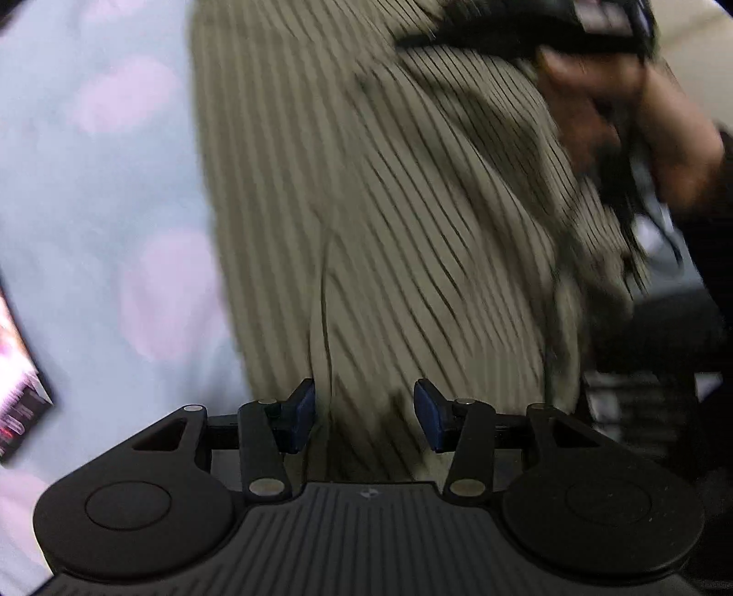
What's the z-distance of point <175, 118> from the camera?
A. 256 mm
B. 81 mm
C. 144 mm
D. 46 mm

C.

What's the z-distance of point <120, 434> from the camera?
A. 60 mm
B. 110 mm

B.

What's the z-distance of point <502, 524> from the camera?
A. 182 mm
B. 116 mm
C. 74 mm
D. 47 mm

D.

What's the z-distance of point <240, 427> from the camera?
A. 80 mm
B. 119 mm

A.

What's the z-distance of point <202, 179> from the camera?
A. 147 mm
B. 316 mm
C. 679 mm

A.

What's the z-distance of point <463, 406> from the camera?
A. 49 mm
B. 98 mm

B.

